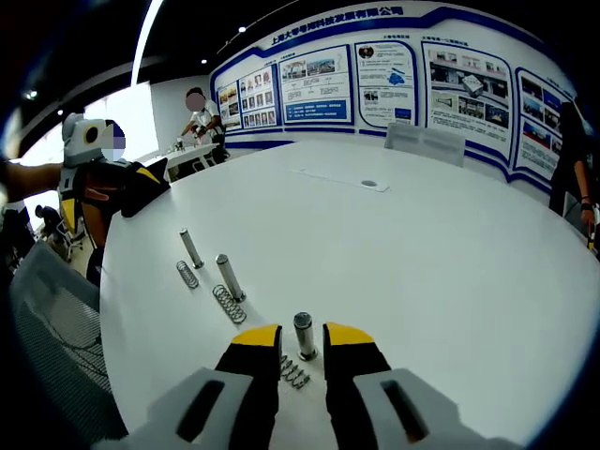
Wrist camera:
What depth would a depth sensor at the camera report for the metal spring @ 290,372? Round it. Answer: 13 cm
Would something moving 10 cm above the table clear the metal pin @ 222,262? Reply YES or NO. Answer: YES
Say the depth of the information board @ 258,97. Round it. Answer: 271 cm
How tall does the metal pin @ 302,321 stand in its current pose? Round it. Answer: 6 cm
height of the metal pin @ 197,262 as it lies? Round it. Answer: 5 cm
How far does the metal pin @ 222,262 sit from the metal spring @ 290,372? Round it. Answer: 11 cm
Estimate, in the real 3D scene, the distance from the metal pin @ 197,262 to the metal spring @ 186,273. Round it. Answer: 2 cm
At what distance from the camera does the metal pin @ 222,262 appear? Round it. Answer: 16 cm
